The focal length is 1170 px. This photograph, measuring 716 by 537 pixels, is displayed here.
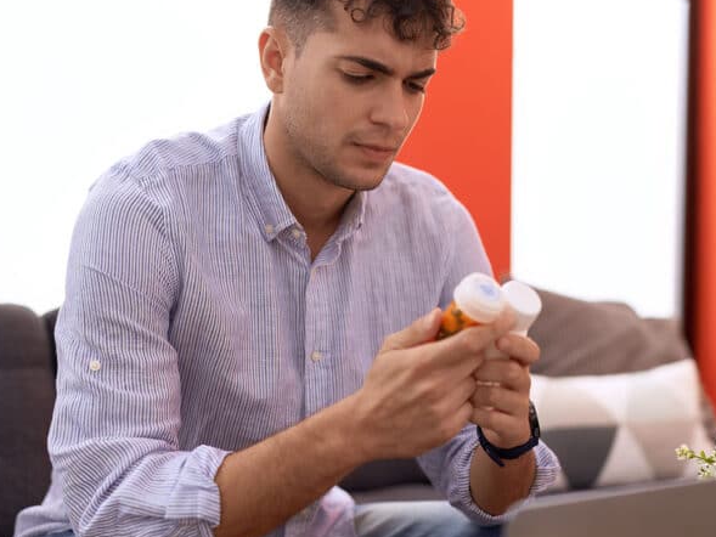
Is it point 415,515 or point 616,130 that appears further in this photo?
point 616,130

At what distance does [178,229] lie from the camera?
1.50 m

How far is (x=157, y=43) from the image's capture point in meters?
3.15

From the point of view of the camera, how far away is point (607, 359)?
2813 mm

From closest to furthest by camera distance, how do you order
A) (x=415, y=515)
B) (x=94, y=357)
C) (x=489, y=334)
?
(x=489, y=334) → (x=94, y=357) → (x=415, y=515)

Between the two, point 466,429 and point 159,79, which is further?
point 159,79

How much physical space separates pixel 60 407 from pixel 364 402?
0.42 metres

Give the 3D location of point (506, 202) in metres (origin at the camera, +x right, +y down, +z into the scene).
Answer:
(0.46, -0.21, 3.65)

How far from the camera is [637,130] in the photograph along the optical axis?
445 cm

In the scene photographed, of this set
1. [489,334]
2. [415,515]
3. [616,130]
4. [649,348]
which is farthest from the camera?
[616,130]

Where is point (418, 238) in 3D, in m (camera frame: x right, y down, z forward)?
(0.09, -0.04, 1.72)

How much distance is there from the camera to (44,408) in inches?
85.6

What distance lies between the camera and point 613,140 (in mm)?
4382

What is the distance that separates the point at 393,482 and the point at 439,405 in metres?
1.39

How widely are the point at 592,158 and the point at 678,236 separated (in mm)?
563

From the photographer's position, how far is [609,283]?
172 inches

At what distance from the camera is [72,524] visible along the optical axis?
1.37 meters

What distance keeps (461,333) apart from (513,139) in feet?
9.78

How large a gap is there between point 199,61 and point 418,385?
7.33 ft

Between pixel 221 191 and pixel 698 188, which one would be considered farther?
pixel 698 188

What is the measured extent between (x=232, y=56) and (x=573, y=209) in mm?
1528

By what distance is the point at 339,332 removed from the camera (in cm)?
161

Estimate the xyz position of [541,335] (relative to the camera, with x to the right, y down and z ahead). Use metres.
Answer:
(0.44, 0.16, 2.78)
